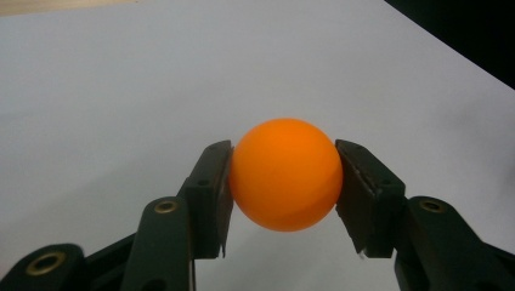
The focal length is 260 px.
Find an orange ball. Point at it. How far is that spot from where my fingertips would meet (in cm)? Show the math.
Where the fingertips would meet: pixel (281, 160), depth ≈ 11.2 cm
Orange ball: pixel (287, 170), depth ≈ 6.7 cm
Ahead = object depth - fingertip depth = 6.7 - 11.2 = -4.5 cm
Right of the fingertips ≈ -0.3 cm
Down from the fingertips ≈ 0.0 cm
Straight-line distance = √(ahead² + right² + down²) = √((-4.5)² + (-0.3)² + 0.0²) = 4.5 cm
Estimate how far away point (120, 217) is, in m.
0.159
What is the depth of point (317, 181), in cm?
6.9
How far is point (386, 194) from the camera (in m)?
0.063
